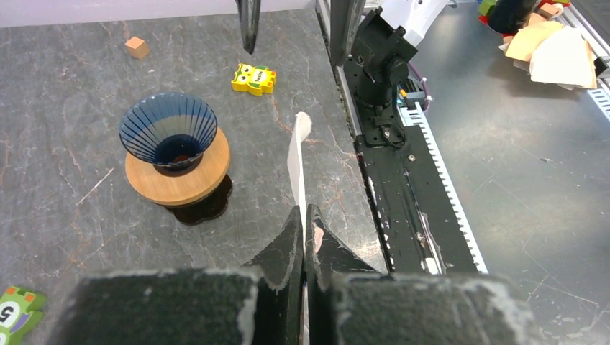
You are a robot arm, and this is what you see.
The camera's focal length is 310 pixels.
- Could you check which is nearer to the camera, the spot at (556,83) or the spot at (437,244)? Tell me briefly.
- That's the spot at (437,244).
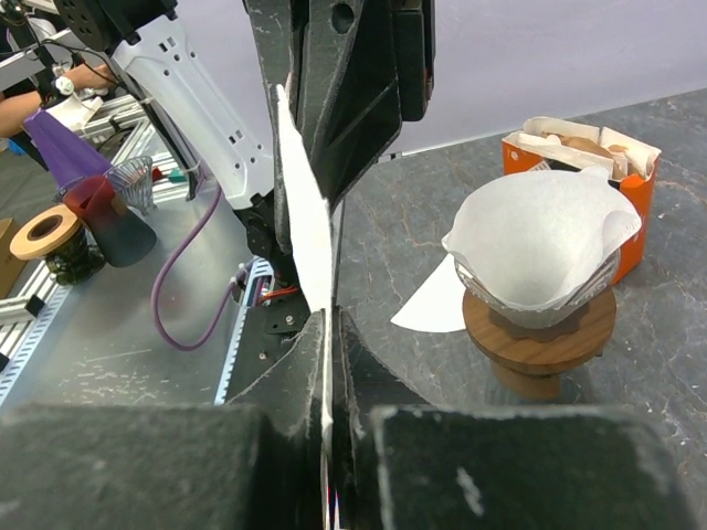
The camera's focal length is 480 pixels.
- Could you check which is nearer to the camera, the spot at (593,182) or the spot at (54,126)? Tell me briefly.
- That's the spot at (593,182).
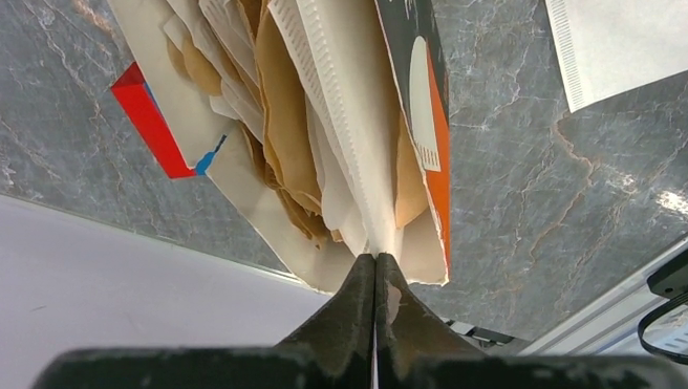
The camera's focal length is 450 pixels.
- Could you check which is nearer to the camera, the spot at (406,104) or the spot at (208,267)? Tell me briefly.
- That's the spot at (406,104).
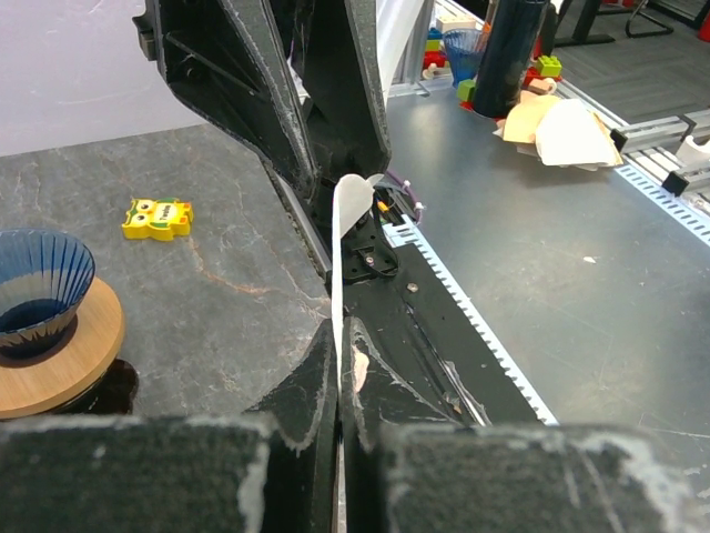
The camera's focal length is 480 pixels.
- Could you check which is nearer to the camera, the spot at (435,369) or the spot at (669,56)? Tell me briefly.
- That's the spot at (435,369).
